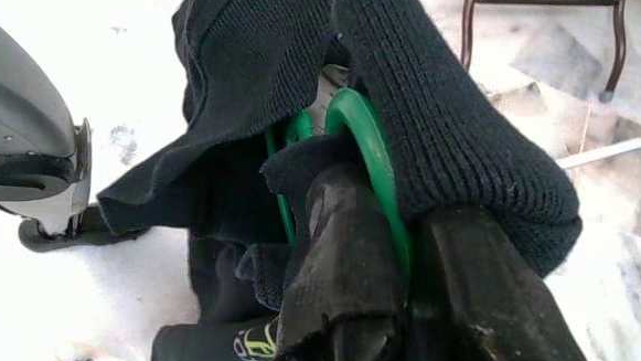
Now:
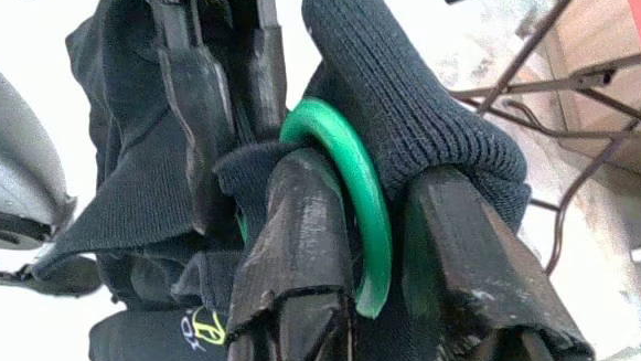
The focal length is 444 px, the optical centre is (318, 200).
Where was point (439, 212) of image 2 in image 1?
moved
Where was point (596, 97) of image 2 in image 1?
out of view
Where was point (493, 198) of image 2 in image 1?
on the gripper
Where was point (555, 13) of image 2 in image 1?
out of view
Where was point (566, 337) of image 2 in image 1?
on the gripper
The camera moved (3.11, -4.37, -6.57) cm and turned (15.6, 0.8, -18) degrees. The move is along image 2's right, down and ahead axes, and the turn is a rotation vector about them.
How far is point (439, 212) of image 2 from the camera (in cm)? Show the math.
Same point in image 1: it moved, so can't triangulate
Estimated depth ≈ 6.5 cm
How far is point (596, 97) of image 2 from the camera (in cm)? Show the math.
Same point in image 1: out of view, so can't triangulate
Estimated depth ≈ 80.8 cm
